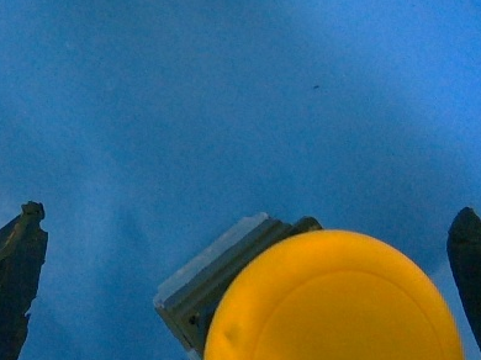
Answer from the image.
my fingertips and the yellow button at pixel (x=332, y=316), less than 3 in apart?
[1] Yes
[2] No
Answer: [1] Yes
